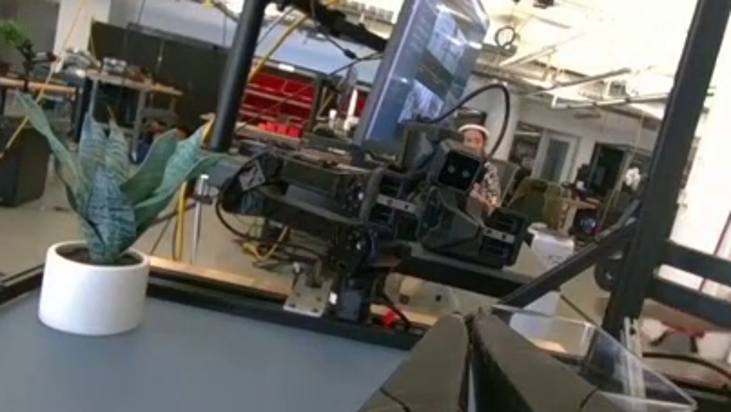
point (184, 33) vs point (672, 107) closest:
point (672, 107)
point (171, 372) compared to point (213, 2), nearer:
point (171, 372)
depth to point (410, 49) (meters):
1.116
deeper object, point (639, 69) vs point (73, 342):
point (639, 69)
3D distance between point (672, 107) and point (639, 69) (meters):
4.492
